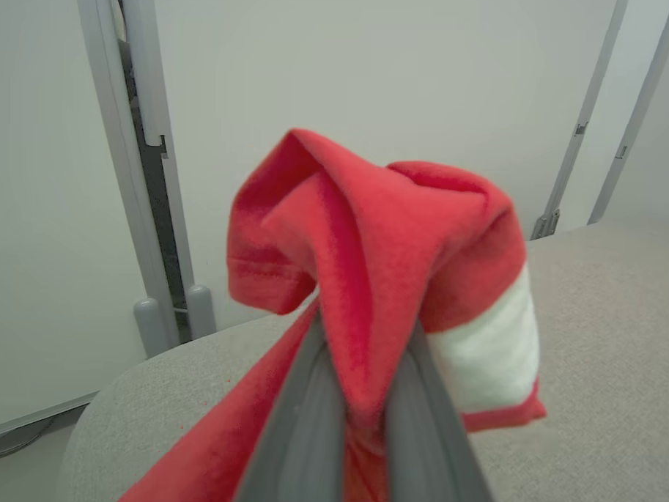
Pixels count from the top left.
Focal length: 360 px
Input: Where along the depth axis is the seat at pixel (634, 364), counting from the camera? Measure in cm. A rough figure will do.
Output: 34
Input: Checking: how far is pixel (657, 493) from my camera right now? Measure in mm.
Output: 234
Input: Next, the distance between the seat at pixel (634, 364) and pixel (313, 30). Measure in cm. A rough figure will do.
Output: 58
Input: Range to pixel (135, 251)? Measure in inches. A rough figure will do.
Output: 22
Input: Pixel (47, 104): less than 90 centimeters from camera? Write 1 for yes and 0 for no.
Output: 1
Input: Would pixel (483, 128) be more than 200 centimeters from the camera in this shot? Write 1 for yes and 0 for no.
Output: 0
